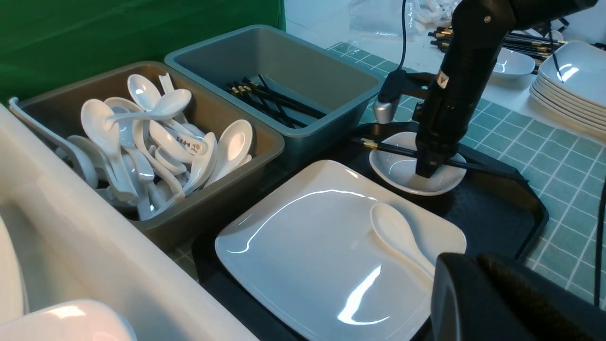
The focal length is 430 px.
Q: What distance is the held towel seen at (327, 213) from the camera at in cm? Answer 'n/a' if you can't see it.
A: n/a
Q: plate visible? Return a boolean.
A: true
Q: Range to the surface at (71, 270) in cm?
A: 47.1
